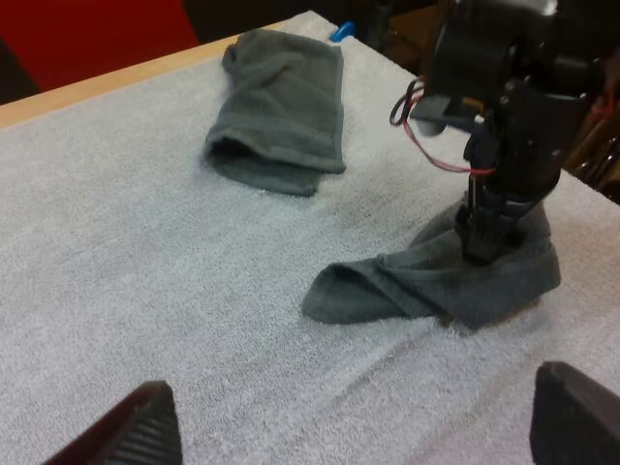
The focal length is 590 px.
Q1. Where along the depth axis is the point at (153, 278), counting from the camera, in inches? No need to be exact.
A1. The point at (153, 278) sits about 19 inches away.

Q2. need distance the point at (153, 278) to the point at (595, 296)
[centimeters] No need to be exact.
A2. The distance is about 39 centimeters.

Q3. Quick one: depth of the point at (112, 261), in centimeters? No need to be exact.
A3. Close to 49 centimeters.

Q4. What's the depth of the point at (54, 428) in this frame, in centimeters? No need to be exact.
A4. It's 39 centimeters away.

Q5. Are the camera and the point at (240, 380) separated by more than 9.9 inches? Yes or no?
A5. Yes

